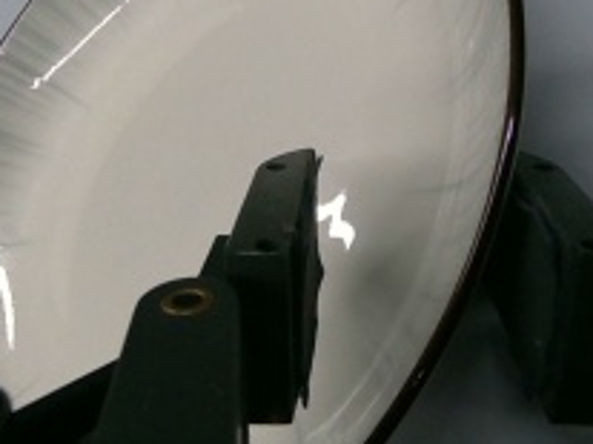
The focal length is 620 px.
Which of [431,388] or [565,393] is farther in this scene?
[431,388]

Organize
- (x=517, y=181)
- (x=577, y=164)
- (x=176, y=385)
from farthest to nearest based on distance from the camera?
(x=577, y=164)
(x=517, y=181)
(x=176, y=385)

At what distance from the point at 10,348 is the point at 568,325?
0.152 m

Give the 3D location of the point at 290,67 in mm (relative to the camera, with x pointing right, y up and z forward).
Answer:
(-1, 39, 154)

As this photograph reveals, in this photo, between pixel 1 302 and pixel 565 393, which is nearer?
pixel 565 393

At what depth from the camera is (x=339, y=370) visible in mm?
121

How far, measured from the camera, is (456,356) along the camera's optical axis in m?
0.111

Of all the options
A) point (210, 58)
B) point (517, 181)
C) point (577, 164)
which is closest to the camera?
point (517, 181)

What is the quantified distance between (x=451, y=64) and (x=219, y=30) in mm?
81

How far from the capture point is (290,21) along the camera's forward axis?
15.8 cm

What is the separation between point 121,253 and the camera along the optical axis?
17.3 centimetres

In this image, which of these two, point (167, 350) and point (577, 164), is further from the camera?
point (577, 164)

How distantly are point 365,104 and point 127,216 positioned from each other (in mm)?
77

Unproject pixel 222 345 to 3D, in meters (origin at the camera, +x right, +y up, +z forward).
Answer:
(-0.007, -0.012, 0.065)

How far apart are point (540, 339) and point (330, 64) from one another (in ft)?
0.296

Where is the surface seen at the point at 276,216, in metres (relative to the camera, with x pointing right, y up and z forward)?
(-0.002, 0.001, 0.083)

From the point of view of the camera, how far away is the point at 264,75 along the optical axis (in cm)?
15.9

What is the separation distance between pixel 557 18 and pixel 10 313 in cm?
15.9

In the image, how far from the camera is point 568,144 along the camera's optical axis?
0.110 metres

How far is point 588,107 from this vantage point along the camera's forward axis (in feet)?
0.360

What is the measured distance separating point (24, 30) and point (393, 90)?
0.125 meters

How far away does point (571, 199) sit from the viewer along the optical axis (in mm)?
78

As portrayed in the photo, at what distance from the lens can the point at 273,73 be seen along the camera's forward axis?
0.517 feet
